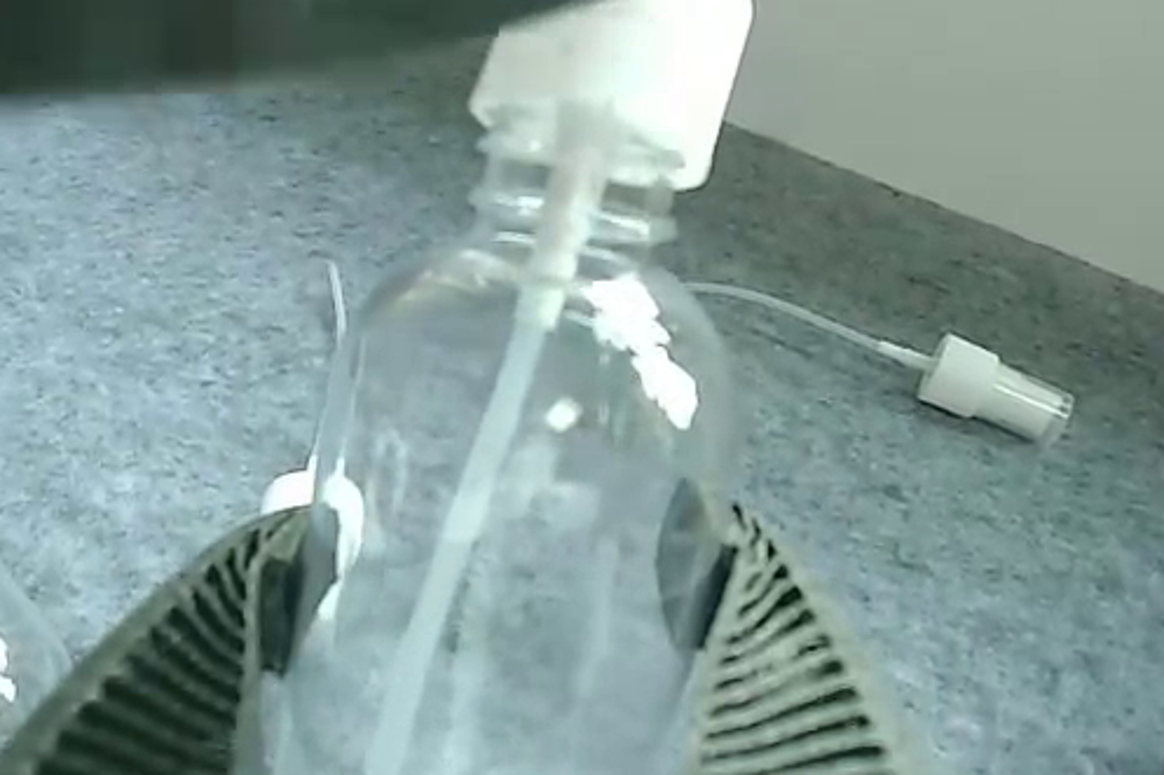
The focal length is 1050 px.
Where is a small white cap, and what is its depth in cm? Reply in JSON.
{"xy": [968, 382], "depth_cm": 32.8}
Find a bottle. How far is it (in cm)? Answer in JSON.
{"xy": [532, 762], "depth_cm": 13.8}
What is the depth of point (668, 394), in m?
0.128
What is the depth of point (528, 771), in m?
0.138
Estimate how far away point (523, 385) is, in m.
0.125
